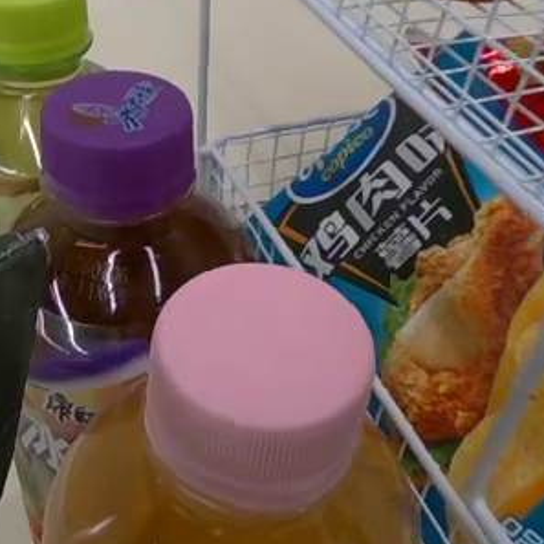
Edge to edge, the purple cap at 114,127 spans 2.7 cm.
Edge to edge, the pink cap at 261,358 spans 2.7 cm.
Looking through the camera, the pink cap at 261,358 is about 9.0 cm away.
